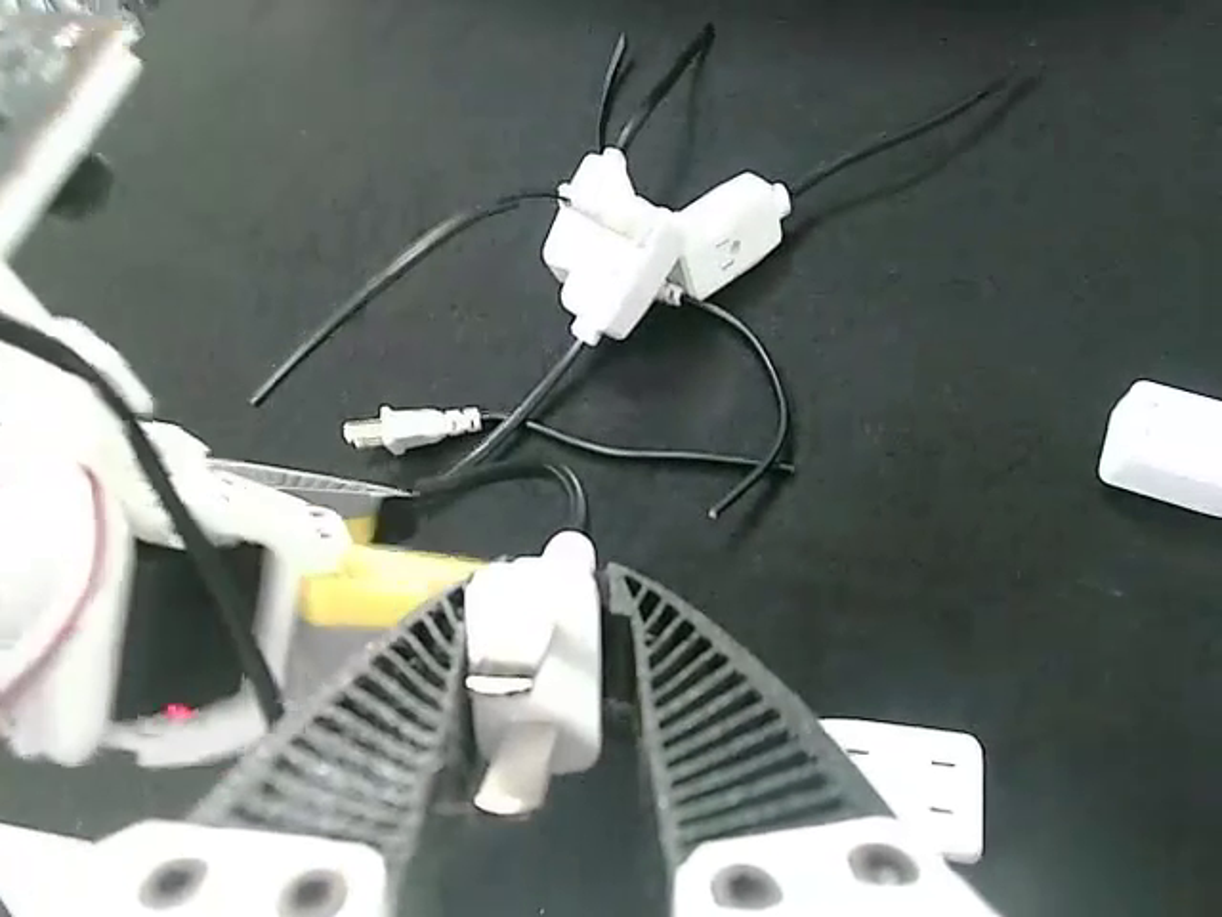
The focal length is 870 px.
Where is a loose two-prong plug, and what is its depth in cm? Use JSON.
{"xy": [411, 430], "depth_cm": 34.3}
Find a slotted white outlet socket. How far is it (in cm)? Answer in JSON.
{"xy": [907, 776], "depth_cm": 22.8}
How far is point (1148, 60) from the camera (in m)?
0.354
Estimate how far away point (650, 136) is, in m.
0.411
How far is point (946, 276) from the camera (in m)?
0.329
